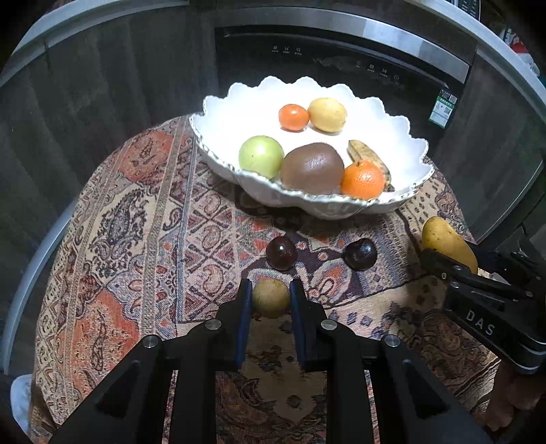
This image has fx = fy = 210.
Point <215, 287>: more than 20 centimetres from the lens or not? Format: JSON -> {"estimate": false}
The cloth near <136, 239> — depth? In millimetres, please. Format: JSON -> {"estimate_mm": 186}
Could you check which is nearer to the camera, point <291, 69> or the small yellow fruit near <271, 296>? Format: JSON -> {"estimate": "small yellow fruit near <271, 296>"}
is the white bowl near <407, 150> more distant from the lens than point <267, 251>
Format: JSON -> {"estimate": true}
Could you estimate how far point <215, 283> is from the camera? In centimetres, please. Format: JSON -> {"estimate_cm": 16.7}
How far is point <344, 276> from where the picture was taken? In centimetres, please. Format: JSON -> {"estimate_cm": 17.5}
